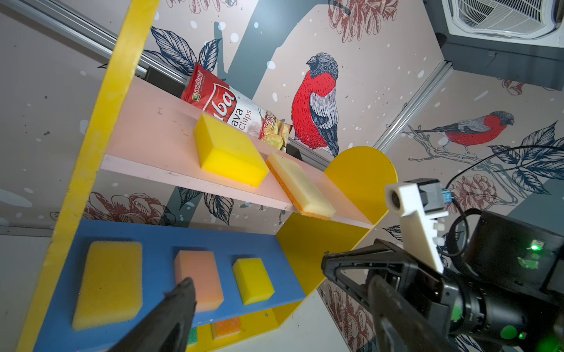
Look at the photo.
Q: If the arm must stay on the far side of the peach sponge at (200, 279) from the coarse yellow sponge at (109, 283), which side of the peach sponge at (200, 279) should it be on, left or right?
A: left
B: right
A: B
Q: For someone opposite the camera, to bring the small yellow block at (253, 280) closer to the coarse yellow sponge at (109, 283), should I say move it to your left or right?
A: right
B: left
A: A
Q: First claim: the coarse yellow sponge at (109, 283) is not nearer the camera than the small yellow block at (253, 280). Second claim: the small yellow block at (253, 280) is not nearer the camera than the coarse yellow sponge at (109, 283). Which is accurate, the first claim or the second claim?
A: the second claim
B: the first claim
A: A
